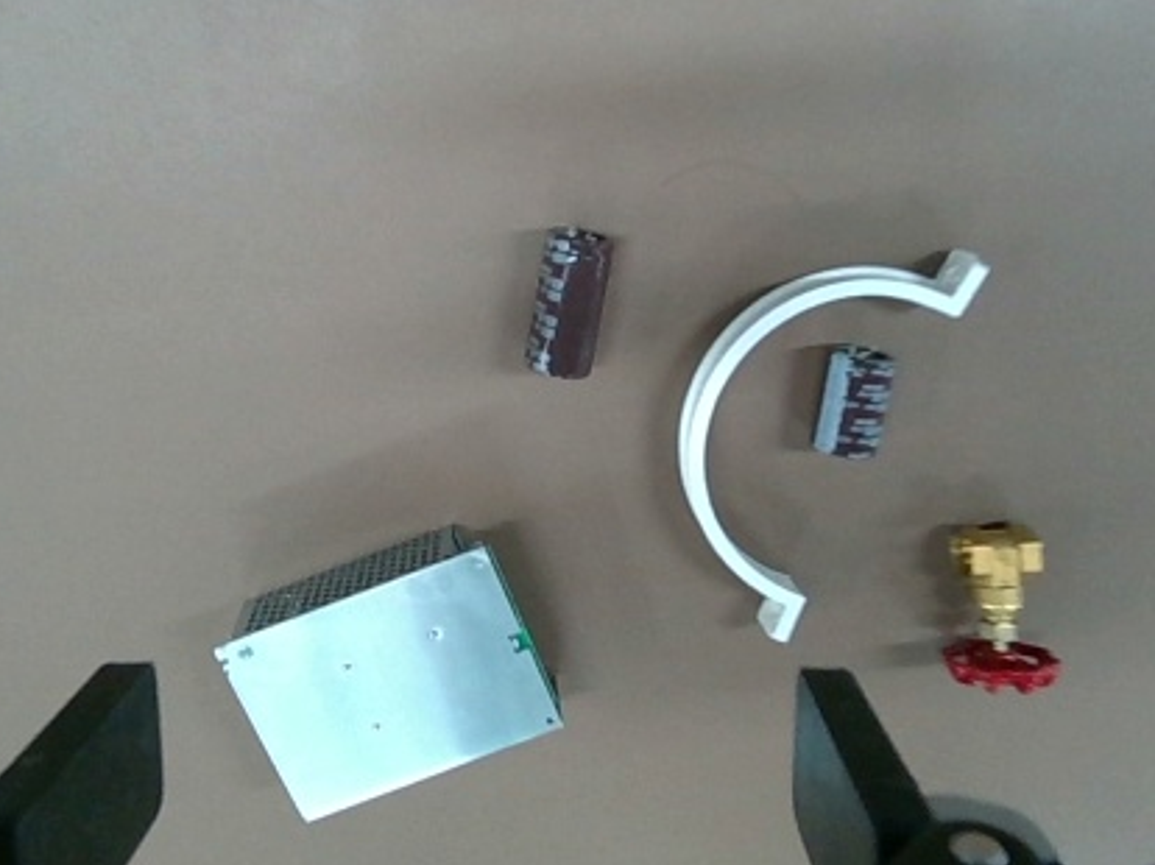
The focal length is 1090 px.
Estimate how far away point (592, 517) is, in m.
0.515
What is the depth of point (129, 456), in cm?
49.3
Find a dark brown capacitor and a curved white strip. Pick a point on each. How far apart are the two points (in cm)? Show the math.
Dark brown capacitor: at (576, 258), depth ≈ 46.1 cm
Curved white strip: at (947, 294), depth ≈ 47.7 cm
Difference in the image plane ≈ 16.5 cm
Depth difference = 47.7 - 46.1 = 1.6 cm
Total distance = sqrt(difference in the image plane^2 + depth difference^2) = sqrt(16.5^2 + 1.6^2) = 16.6 cm
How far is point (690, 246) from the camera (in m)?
0.488
